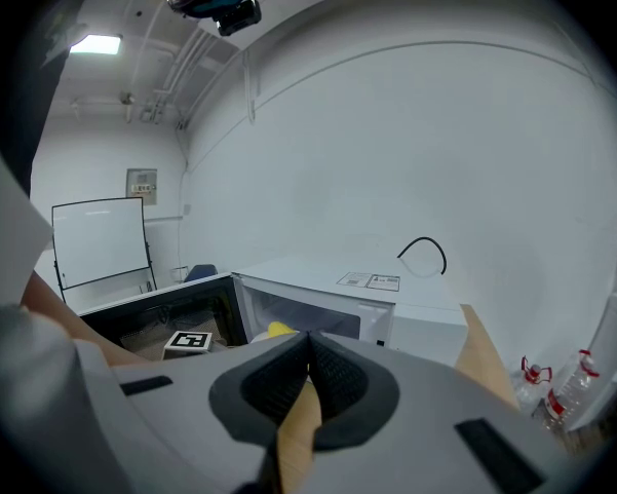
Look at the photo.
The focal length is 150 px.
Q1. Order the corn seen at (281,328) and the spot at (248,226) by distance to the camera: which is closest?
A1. the corn seen at (281,328)

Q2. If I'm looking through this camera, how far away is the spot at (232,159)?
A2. roughly 116 cm

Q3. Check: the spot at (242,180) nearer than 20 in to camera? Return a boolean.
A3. false

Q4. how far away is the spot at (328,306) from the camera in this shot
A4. roughly 21 cm

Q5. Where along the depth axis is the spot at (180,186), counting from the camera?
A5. roughly 185 cm

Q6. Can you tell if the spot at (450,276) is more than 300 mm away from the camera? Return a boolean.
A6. true

